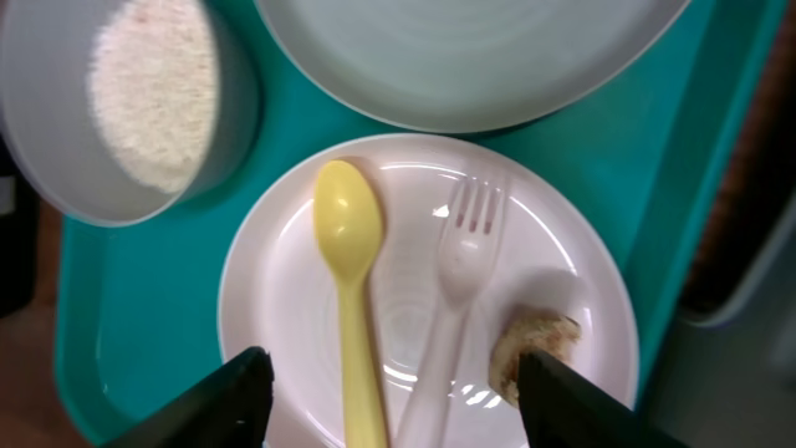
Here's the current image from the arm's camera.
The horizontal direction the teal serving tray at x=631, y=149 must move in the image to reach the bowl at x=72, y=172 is left.
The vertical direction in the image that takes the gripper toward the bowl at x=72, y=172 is up.
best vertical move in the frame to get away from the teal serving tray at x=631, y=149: down
